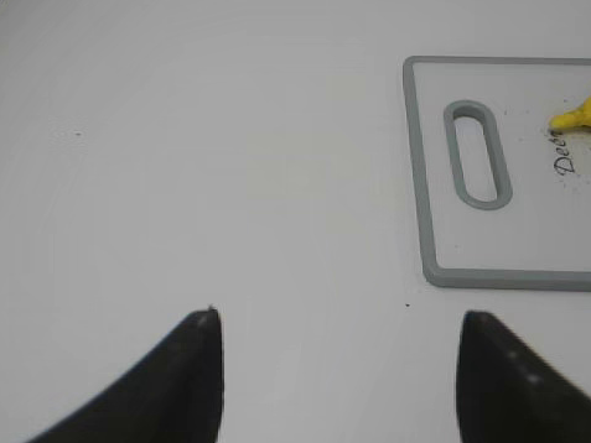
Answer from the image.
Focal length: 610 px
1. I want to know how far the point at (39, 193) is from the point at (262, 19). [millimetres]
My estimate is 257 millimetres.
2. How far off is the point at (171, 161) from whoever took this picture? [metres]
About 0.458 metres from the camera.
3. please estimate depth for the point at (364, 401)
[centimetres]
I'd say 34.3 centimetres.
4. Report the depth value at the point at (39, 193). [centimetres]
It's 44.2 centimetres away.
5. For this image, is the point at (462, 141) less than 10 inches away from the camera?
No.
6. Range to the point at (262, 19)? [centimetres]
Roughly 56.5 centimetres from the viewpoint.
